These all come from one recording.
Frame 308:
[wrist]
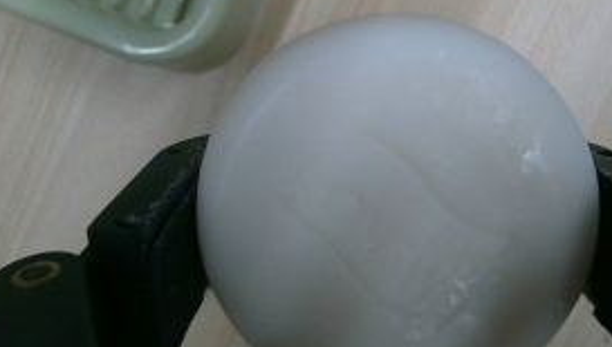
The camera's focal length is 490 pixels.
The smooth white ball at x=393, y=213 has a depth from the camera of 71 millimeters.
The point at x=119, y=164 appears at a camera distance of 166 millimeters.
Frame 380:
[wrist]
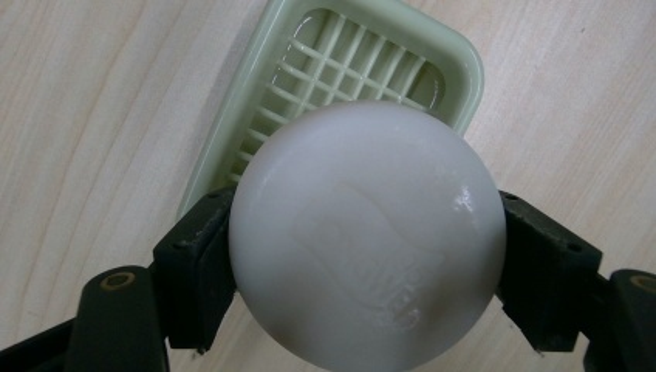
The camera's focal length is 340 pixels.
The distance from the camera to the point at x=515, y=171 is 161 millimeters.
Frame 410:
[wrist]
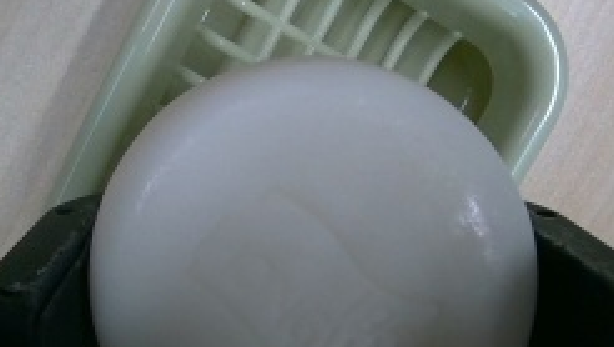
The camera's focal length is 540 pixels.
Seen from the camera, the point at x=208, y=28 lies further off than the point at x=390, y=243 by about 47 millimeters.
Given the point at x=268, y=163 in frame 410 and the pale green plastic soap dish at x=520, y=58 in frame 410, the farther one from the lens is the pale green plastic soap dish at x=520, y=58 in frame 410.
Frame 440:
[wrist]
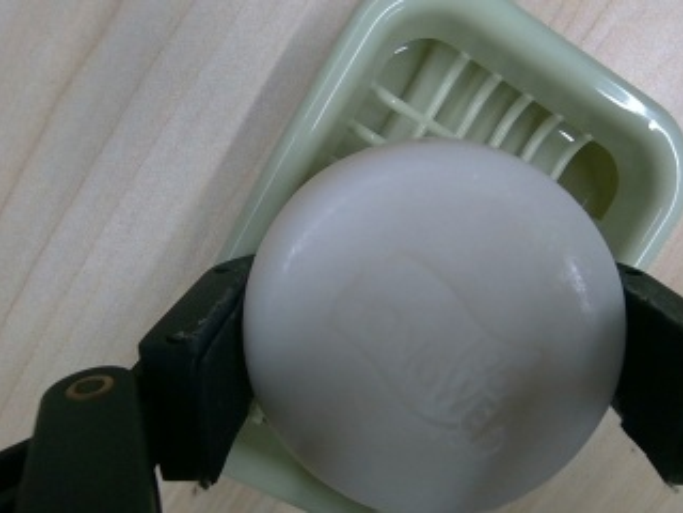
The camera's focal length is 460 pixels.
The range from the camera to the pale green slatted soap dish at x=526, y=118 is 112 millimeters.
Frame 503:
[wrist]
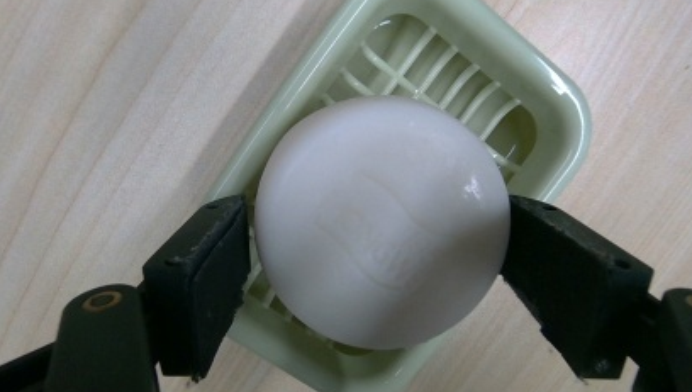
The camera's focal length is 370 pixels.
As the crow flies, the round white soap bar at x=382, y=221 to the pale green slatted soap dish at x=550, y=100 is 72 millimeters.
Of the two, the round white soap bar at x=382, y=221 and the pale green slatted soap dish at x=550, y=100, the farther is the pale green slatted soap dish.
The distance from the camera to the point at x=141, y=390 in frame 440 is 69 millimeters.
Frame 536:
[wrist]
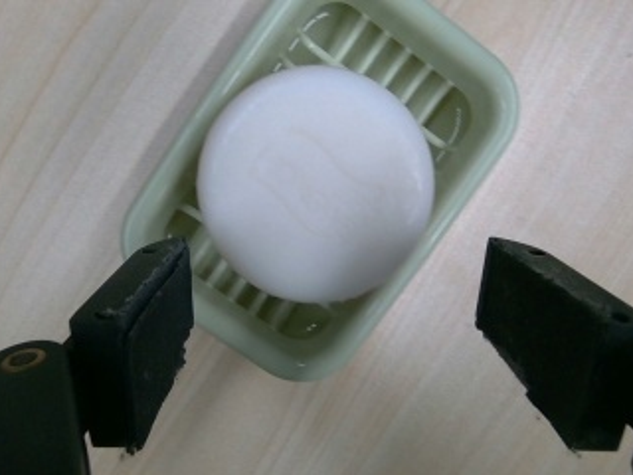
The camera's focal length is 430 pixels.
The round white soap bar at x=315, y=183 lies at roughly 114 millimeters from the camera.
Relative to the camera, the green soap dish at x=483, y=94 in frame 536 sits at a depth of 136 millimeters.
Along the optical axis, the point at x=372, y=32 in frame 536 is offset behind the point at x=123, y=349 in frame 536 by 80 millimeters.
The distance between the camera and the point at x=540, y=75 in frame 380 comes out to 153 millimeters.
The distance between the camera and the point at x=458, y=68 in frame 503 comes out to 119 millimeters.
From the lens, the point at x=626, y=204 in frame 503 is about 147 millimeters away.
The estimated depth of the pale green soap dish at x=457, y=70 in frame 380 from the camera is 124 millimeters.
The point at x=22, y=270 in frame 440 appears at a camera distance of 137 millimeters.
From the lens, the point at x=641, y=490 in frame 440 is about 148 millimeters away.
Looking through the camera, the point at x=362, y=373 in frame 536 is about 174 millimeters away.
